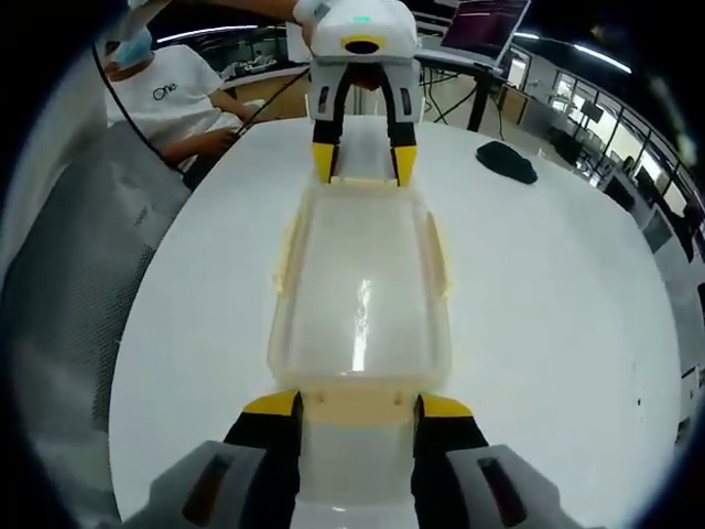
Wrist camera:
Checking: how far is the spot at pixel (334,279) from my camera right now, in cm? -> 16.6 cm
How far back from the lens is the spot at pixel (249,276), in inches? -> 6.6 in
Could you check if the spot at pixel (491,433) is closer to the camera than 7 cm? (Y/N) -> N
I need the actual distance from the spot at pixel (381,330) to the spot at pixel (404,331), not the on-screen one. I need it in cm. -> 1.5 cm
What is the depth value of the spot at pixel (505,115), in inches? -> 111.6 in
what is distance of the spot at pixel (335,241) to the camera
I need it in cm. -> 18.3 cm
